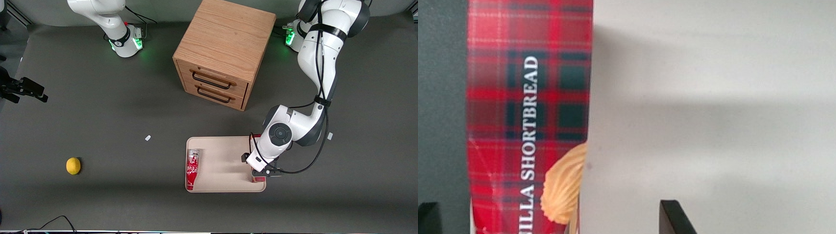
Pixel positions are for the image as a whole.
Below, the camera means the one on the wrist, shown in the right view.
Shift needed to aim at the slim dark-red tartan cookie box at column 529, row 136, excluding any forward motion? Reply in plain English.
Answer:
Just 0.002 m left and 0.043 m up.
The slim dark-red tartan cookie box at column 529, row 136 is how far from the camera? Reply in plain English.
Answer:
Looks like 0.118 m.
